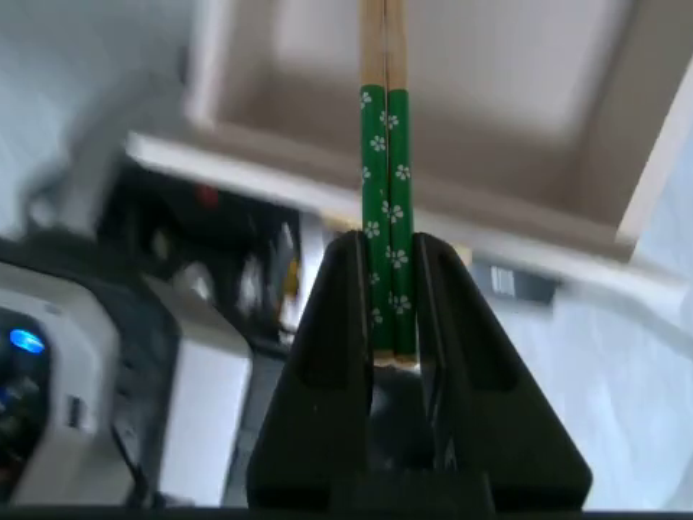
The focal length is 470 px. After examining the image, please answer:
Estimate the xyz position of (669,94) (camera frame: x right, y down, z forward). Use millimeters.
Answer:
(213, -109, 305)

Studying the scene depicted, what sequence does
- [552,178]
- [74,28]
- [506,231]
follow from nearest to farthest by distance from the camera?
1. [506,231]
2. [552,178]
3. [74,28]

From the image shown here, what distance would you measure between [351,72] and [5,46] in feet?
2.445

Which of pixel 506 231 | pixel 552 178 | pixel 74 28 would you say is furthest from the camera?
pixel 74 28

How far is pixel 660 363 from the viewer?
0.916 metres

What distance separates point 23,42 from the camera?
826 millimetres

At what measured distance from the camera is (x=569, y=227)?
35.0 cm

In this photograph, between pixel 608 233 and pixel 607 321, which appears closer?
pixel 608 233

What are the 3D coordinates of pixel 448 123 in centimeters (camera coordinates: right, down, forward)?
(9.8, -13.1, 45.0)

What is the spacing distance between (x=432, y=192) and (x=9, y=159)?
0.936 m

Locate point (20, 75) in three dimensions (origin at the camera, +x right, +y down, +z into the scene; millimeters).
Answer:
(-583, -330, 848)

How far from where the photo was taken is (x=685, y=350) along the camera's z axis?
3.036ft

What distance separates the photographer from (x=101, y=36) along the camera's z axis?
0.808 metres

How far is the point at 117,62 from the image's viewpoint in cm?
81.9

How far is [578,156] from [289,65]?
0.287 meters

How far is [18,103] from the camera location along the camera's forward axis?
86.9 cm

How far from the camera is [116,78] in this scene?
0.829 meters

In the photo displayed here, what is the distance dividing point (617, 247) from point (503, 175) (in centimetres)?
14.9

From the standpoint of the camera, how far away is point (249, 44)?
14.87 inches

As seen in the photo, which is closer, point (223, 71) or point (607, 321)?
point (223, 71)

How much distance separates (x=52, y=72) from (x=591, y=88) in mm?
871

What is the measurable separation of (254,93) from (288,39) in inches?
2.37

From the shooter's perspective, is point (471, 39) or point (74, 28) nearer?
point (471, 39)
